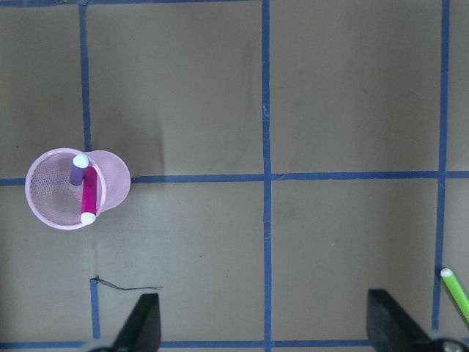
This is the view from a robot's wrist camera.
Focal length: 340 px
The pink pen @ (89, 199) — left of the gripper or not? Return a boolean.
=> True
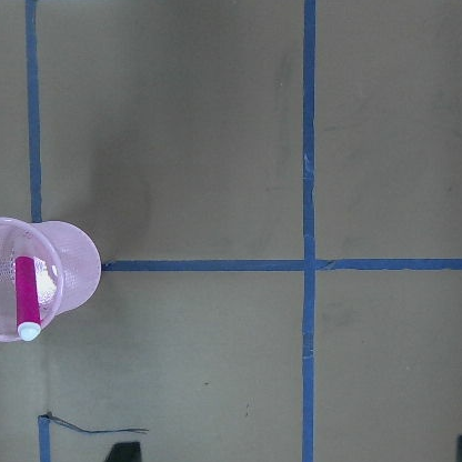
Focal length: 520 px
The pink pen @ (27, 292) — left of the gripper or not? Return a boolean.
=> True
